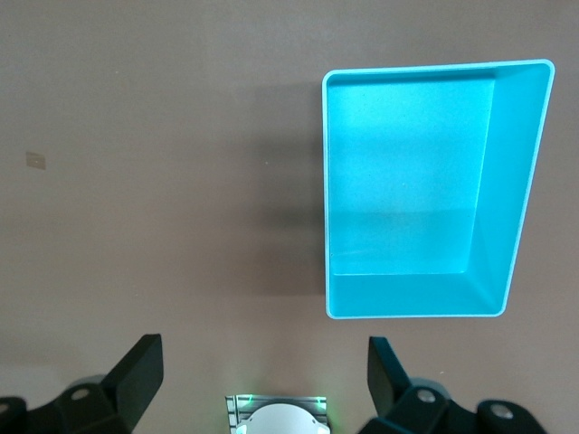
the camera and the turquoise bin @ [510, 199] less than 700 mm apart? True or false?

True.

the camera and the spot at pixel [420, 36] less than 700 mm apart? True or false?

True.

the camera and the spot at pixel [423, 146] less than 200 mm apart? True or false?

False.

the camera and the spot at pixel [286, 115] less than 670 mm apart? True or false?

True.

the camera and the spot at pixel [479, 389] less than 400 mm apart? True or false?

False.

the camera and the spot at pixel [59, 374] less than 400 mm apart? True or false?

False.

